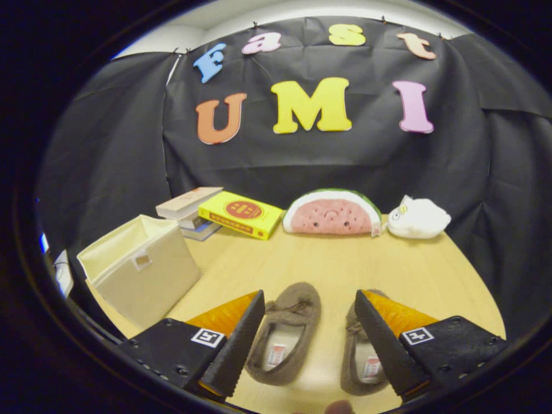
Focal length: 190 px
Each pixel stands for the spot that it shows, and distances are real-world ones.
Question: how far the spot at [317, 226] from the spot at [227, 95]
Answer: I get 91.6 centimeters.

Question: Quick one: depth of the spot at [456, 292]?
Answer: Roughly 20.3 centimeters.

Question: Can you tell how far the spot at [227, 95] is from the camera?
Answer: Somewhere near 82.0 centimeters.

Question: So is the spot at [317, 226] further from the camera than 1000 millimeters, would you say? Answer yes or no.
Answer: No.

